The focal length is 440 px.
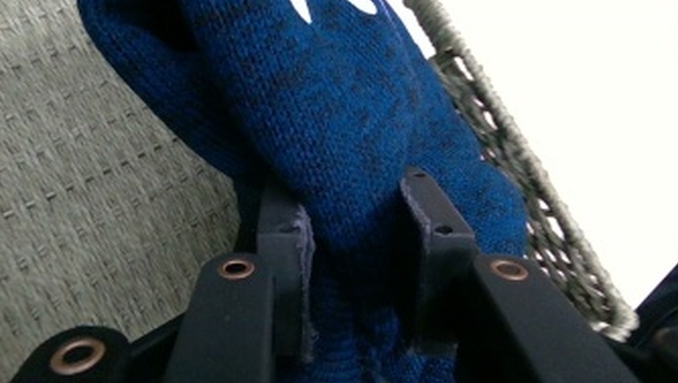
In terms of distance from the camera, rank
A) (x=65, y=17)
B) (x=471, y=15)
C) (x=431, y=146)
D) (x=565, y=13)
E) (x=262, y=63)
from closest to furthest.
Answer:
(x=262, y=63), (x=431, y=146), (x=65, y=17), (x=471, y=15), (x=565, y=13)

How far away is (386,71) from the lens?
112mm

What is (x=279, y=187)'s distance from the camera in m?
0.10

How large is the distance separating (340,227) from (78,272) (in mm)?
198

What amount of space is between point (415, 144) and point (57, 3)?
24.2 centimetres

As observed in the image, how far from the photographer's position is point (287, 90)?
0.276 ft

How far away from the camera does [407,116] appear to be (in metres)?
0.12

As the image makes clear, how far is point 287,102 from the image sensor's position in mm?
84

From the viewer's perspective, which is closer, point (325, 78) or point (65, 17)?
point (325, 78)

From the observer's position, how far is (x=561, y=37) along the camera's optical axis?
1.284 ft

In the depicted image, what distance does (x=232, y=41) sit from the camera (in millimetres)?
80

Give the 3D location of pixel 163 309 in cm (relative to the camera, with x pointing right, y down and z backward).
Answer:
(-9.7, 6.5, -24.0)

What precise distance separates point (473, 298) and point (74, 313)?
0.738 ft

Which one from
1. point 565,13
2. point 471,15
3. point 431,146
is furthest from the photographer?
point 565,13

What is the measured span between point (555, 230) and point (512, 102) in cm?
17.8

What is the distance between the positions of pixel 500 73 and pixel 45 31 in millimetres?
323

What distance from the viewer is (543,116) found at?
1.208 feet

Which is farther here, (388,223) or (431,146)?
(431,146)

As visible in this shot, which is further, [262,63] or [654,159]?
[654,159]

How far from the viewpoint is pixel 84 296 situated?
226 millimetres

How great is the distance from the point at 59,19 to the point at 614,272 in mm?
434

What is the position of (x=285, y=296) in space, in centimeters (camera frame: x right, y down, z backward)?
(-1.0, 1.9, -7.8)

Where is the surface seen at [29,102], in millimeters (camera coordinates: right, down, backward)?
(-173, -50, -231)
